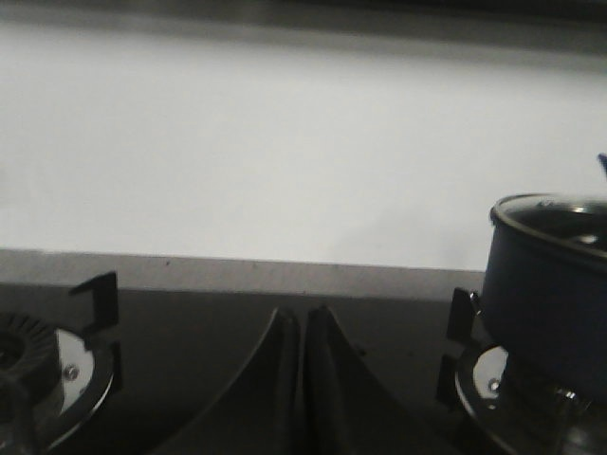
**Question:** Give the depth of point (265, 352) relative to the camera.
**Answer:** 8.8 cm

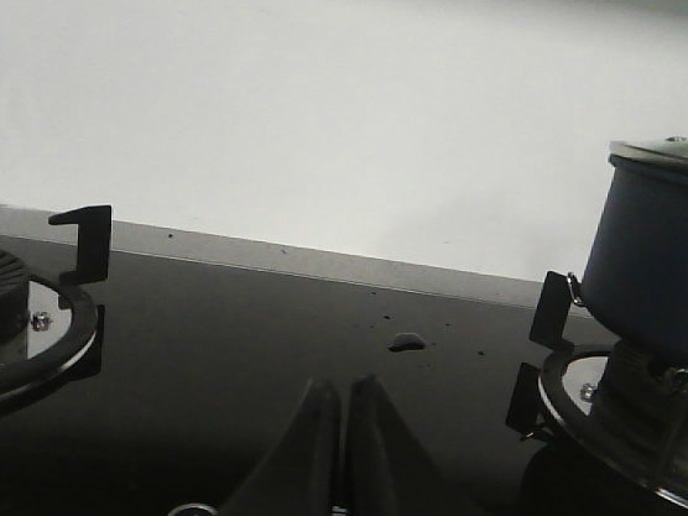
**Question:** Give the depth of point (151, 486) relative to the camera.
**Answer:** 24.3 cm

